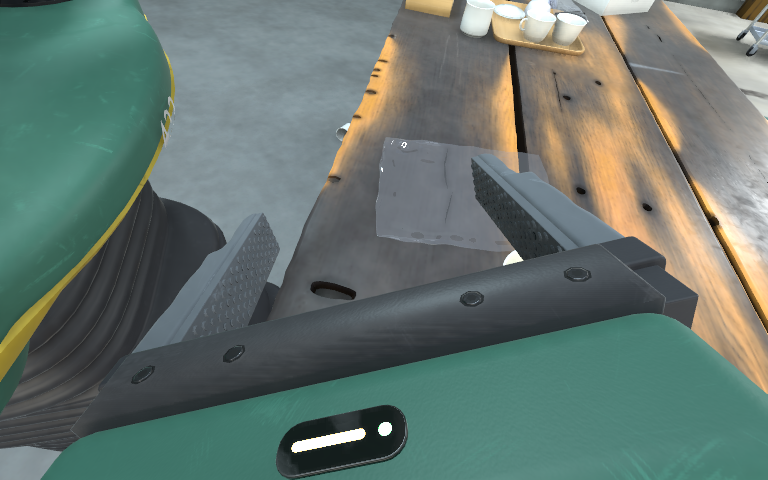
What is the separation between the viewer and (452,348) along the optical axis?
6.0 centimetres

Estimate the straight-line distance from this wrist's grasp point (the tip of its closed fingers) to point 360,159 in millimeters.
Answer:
479

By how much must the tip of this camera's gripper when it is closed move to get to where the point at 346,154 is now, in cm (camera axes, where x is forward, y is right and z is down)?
(46.3, -6.3, -14.2)

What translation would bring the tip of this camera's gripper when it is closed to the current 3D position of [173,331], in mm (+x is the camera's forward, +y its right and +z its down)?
(-80, -56, 46)

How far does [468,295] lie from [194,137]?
203.4cm

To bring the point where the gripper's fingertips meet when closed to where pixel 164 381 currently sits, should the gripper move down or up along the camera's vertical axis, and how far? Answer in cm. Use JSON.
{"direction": "down", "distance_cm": 4.7}

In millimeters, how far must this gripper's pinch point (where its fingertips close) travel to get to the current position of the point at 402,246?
350

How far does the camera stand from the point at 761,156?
79.4 centimetres

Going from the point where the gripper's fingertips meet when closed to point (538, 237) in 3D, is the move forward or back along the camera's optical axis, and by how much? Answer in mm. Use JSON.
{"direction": "back", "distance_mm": 77}

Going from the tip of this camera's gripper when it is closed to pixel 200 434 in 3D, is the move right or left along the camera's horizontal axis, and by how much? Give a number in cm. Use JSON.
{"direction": "left", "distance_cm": 2.3}

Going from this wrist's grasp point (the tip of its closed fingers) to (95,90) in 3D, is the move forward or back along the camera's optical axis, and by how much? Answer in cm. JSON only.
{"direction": "forward", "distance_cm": 8.1}

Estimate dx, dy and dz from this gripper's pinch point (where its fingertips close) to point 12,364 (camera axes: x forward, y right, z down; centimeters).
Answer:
(1.6, -20.9, 9.1)

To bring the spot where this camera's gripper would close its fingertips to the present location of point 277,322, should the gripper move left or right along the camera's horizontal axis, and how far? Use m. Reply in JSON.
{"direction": "left", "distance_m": 0.017}

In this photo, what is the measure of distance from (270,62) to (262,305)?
2.135 metres

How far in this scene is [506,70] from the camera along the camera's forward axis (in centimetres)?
92.1

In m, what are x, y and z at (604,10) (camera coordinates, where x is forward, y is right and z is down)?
(1.244, 0.793, -0.826)

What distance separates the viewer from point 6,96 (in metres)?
0.248

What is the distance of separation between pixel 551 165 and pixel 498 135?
12.5 cm

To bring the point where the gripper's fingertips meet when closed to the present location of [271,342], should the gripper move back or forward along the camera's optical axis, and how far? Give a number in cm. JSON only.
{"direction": "back", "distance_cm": 11.2}

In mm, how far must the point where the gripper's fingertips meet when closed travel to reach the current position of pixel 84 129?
216
